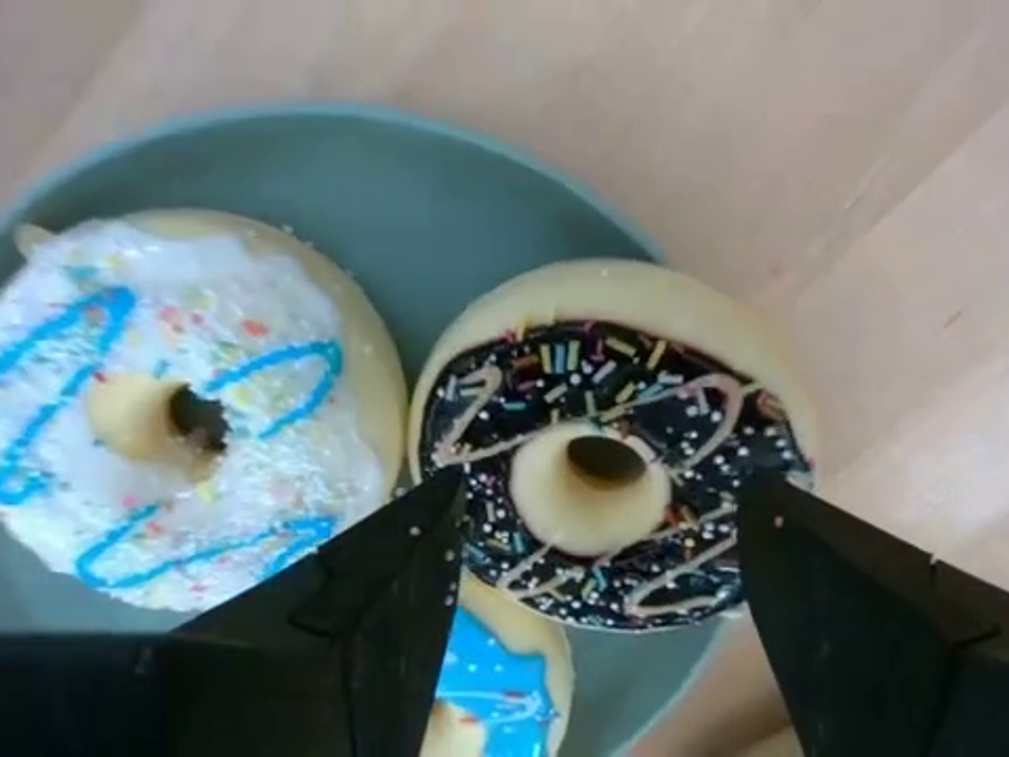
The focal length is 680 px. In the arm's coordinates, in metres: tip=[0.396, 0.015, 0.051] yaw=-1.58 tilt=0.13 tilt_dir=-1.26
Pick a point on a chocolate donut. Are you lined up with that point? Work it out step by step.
Chocolate donut: pixel (600, 474)
Going straight down, the gripper lands at: (580, 458)
Offset right in the image ≈ 0.004 m
Offset up in the image ≈ -0.004 m
Image right, in the arm's axes = (cos(yaw), sin(yaw)) = (cos(-1.58), sin(-1.58)) = (-0.009, -1.000)
Image up, in the arm's axes = (-sin(yaw), cos(yaw)) = (1.000, -0.009)
Move = offset right · image right + offset up · image up = 0.004 · (-0.009, -1.000) + (-0.004) · (1.000, -0.009) = (-0.004, -0.004) m
New position = tip + move = (0.396, 0.015) + (-0.004, -0.004) = (0.392, 0.011) m
Distance to move = √((-0.004)² + (-0.004)²) = 0.006 m
Lined up (within 0.02 m)? 0.006 < 0.02, so yes
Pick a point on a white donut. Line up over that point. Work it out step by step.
White donut: pixel (175, 411)
Going straight down, the gripper lands at: (580, 458)
Offset right in the image ≈ -0.078 m
Offset up in the image ≈ 0.007 m
Image right, in the arm's axes = (cos(yaw), sin(yaw)) = (cos(-1.58), sin(-1.58)) = (-0.009, -1.000)
Image up, in the arm's axes = (-sin(yaw), cos(yaw)) = (1.000, -0.009)
Move = offset right · image right + offset up · image up = -0.078 · (-0.009, -1.000) + 0.007 · (1.000, -0.009) = (0.008, 0.078) m
New position = tip + move = (0.396, 0.015) + (0.008, 0.078) = (0.404, 0.093) m
Distance to move = √(0.008² + 0.078²) = 0.078 m
Already lined up (within 0.02 m)? 0.078 ≥ 0.02, so no
